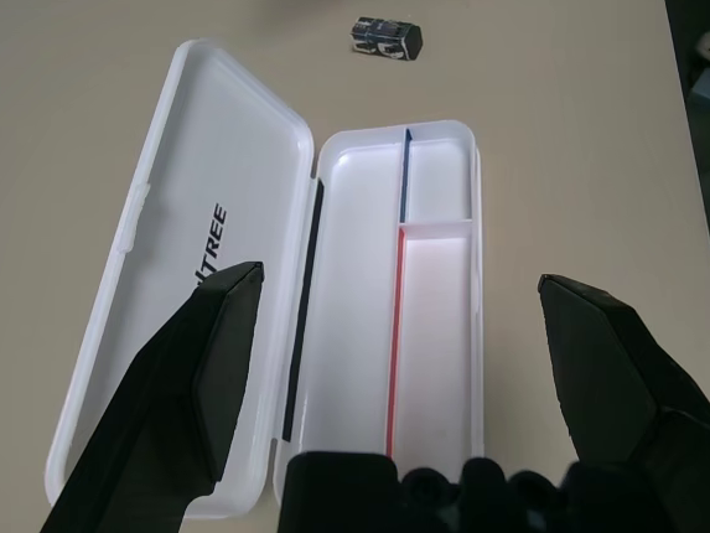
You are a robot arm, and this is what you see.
Query: What's the distance from my viewpoint to pixel (x=74, y=336)? Reply in plain English.
Result: Relative to the camera, pixel (x=74, y=336) sits at a depth of 28.7 cm.
Query: what depth is pixel (x=67, y=127) at
Reply in plain English.
Result: From the look of it, pixel (x=67, y=127) is 37.7 cm from the camera.
Query: From this vantage point, how far off is pixel (x=79, y=393)? Reply in plain English.
Result: In camera coordinates, pixel (x=79, y=393) has a depth of 15.6 cm.
Query: Please report the distance between the lens and pixel (x=457, y=161). Reply in plain English.
Result: The scene depth at pixel (x=457, y=161) is 25.7 cm.
Query: Guess how far pixel (x=534, y=496) is from the lens. Reply in plain English.
Result: From where the picture was taken, pixel (x=534, y=496) is about 6.1 cm away.
Query: Is pixel (x=108, y=211) or pixel (x=356, y=146) the nearer one? Reply in plain English.
Result: Out of pixel (x=108, y=211) and pixel (x=356, y=146), closest to the camera is pixel (x=356, y=146).
